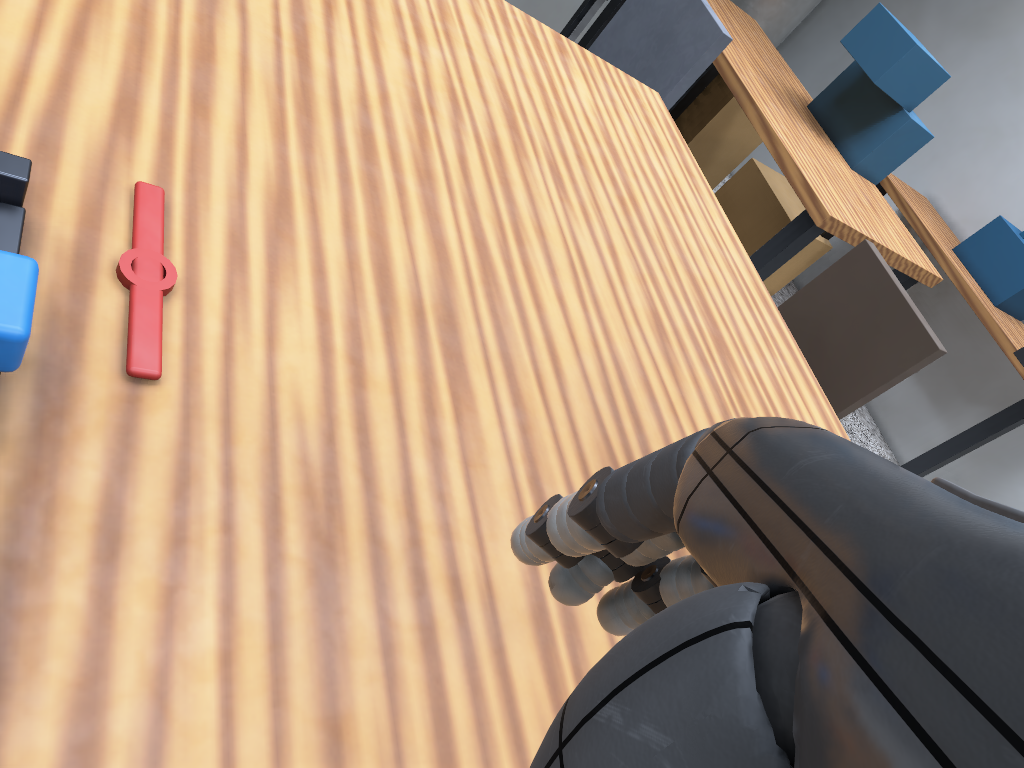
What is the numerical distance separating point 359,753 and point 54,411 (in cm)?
24.9

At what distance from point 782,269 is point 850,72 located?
0.93 m

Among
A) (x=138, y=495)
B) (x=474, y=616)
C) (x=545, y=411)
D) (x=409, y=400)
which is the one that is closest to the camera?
(x=138, y=495)

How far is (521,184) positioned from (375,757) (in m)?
0.67

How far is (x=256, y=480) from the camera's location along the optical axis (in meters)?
0.46

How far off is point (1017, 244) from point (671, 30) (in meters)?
1.74

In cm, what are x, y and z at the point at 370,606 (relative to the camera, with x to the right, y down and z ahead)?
(-8.6, 13.6, 45.7)

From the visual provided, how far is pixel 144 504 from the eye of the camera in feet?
1.35

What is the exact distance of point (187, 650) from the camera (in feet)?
1.25

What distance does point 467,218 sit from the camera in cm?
78.0

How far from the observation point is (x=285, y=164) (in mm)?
651

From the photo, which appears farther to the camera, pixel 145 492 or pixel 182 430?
pixel 182 430

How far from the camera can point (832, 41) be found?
388.7 cm

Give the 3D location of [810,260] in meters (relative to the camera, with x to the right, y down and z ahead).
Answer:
(1.334, -0.552, 3.343)

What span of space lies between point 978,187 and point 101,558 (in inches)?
145.56

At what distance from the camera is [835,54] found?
3860mm

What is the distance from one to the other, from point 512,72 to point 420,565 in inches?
32.26

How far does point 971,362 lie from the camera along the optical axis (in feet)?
10.20

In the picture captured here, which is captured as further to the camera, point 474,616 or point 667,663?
point 474,616

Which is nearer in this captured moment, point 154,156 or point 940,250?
point 154,156

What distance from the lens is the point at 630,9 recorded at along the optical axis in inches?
82.46

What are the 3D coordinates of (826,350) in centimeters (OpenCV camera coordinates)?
(77.7, -8.3, 185.0)

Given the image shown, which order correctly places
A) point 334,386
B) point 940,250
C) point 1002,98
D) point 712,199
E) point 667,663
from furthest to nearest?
point 1002,98, point 940,250, point 712,199, point 334,386, point 667,663
